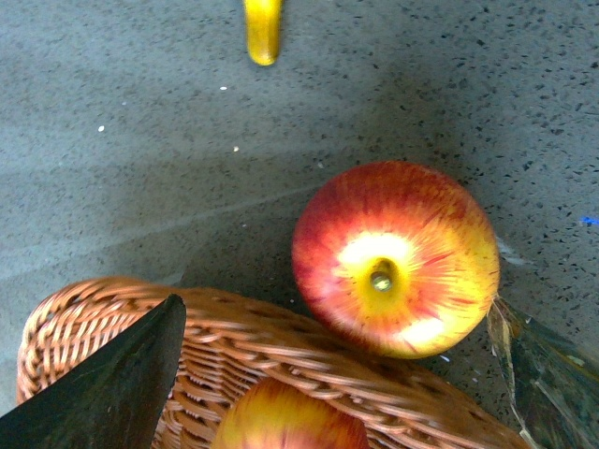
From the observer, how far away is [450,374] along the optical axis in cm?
18.3

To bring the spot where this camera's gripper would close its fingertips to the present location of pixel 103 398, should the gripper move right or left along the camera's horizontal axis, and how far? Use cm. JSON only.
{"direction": "left", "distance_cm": 4.3}

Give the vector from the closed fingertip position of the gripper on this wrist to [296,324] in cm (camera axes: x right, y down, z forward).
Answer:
(-1.0, 1.8, 5.3)

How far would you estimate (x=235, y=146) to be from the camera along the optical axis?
210 mm

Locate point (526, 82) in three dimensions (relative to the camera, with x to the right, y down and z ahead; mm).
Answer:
(91, -59, 148)

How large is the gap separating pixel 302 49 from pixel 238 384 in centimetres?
17.9

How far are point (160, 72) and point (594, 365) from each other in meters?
0.241

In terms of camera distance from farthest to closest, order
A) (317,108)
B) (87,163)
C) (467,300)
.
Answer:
(87,163), (317,108), (467,300)

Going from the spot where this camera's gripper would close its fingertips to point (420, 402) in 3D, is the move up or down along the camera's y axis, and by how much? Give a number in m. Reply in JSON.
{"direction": "down", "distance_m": 0.033}

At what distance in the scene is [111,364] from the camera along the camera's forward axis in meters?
0.071

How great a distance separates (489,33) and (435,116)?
37 mm

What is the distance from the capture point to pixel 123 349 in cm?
7.6

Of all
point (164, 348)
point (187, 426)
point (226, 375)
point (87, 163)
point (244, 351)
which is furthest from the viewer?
point (87, 163)

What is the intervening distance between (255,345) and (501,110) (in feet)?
0.444

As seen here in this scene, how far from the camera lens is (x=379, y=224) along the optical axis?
118mm

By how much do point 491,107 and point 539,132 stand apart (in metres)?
0.021

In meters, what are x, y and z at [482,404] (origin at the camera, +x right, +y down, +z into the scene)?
(0.089, 0.085, 0.179)

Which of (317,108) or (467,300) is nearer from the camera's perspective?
(467,300)

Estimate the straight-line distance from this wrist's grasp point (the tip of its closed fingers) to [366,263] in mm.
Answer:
28

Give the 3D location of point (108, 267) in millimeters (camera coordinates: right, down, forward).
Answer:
(-144, 29, 280)

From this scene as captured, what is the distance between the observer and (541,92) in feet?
0.479

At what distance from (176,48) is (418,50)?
0.138 m

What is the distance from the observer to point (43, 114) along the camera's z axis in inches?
11.11

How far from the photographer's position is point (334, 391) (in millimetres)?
123

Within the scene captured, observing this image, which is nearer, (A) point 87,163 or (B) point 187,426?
(B) point 187,426

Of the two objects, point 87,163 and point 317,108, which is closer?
point 317,108

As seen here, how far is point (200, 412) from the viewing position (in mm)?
222
